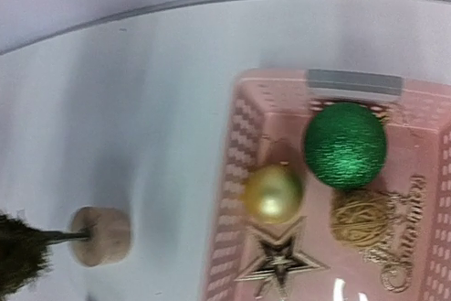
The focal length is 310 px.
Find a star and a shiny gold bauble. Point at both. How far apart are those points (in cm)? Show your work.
Star: at (281, 259), depth ≈ 31.0 cm
Shiny gold bauble: at (273, 189), depth ≈ 28.3 cm
Gap in the image plane ≈ 7.4 cm
Depth gap = 31.0 - 28.3 = 2.7 cm
Total distance = sqrt(gap in the image plane^2 + depth gap^2) = sqrt(7.4^2 + 2.7^2) = 7.9 cm
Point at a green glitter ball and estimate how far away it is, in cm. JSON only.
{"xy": [344, 140], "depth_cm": 23.6}
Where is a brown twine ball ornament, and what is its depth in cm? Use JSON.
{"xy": [361, 213], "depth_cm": 24.6}
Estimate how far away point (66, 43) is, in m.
0.489
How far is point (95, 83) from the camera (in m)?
0.442
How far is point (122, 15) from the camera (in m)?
0.449
